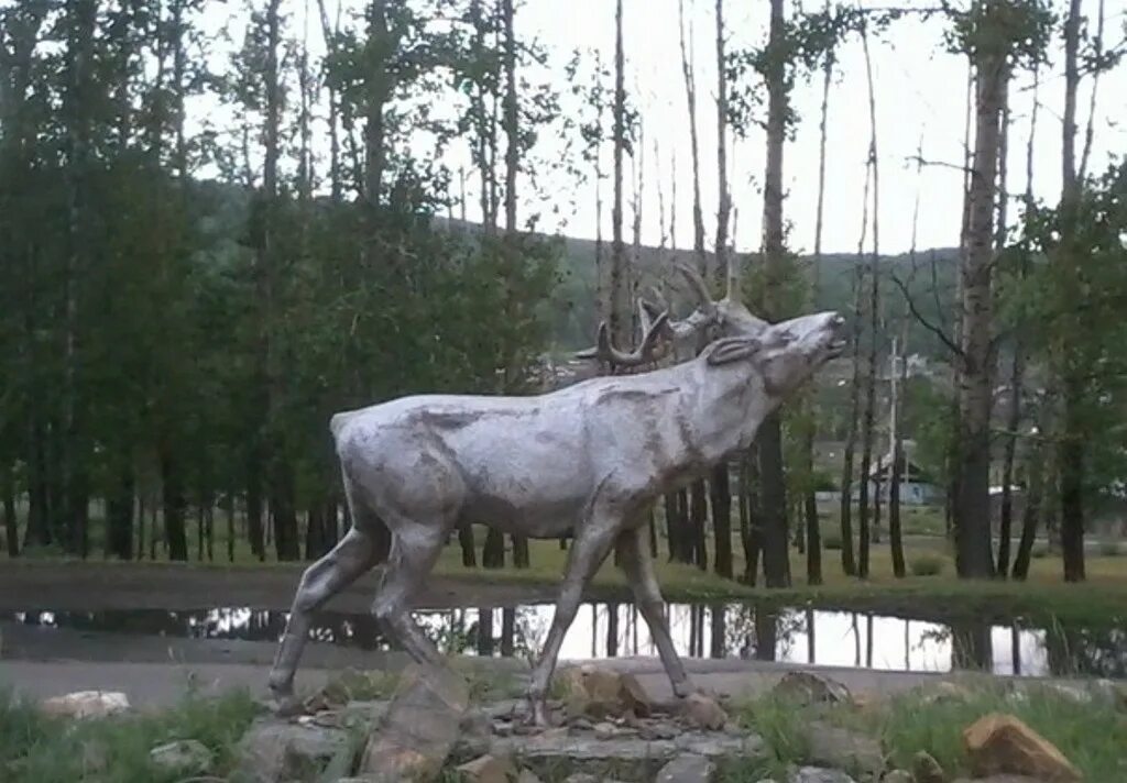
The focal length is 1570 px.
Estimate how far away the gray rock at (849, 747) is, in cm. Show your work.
Opposite edges: (804, 735), (885, 760)
Physical span ≈ 35.7 cm
Span in pixels = √((885 − 804)² + (760 − 735)²) = 85 px
Distance = focal length × physical span / span in pixels = 1570 × 35.7 / 85 = 659.4 cm
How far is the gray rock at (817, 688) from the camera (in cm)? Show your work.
Opposite edges: (778, 680), (851, 699)
Physical span ≈ 37.1 cm
Span in pixels = √((851 − 778)² + (699 − 680)²) = 75 px
Distance = focal length × physical span / span in pixels = 1570 × 37.1 / 75 = 776.6 cm
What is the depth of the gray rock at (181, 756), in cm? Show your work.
Opposite edges: (149, 756), (214, 756)
Physical span ≈ 27.8 cm
Span in pixels = 214 − 149 = 65 px
Distance = focal length × physical span / span in pixels = 1570 × 27.8 / 65 = 671.5 cm
